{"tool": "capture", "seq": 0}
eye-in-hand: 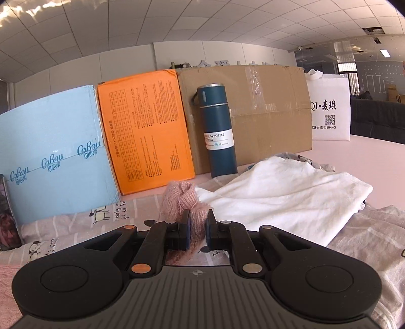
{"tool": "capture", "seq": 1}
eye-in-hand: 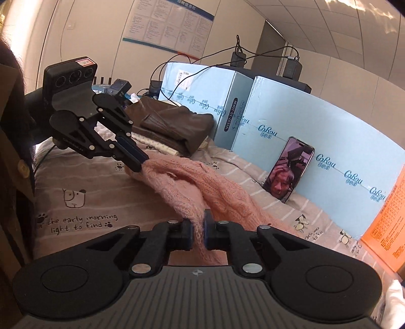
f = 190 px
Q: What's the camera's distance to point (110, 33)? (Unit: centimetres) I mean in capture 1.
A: 155.1
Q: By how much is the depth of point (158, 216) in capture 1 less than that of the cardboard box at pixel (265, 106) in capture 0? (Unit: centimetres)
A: 21.9
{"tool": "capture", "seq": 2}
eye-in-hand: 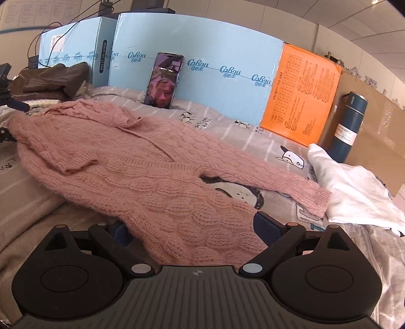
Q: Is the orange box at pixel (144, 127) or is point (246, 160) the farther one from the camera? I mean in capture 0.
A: point (246, 160)
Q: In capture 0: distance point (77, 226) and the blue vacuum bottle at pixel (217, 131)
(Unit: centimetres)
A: 35.7
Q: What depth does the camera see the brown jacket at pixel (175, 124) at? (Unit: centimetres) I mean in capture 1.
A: 51.1
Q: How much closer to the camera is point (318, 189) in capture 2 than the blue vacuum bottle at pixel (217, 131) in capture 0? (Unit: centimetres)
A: 15.9
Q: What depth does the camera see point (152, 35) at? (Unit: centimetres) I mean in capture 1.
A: 185.1
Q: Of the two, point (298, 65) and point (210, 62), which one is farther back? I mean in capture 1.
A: point (210, 62)
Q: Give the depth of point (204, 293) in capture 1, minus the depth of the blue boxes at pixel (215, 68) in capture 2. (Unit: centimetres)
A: -40.9
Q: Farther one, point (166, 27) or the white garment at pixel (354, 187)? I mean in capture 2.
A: point (166, 27)
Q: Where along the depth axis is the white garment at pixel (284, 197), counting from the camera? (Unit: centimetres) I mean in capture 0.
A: 24.1
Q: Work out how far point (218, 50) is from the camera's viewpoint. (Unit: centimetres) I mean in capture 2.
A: 42.8
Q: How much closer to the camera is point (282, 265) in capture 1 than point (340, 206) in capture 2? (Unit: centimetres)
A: 16.2
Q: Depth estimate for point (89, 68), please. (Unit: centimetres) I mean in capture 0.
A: 315.0
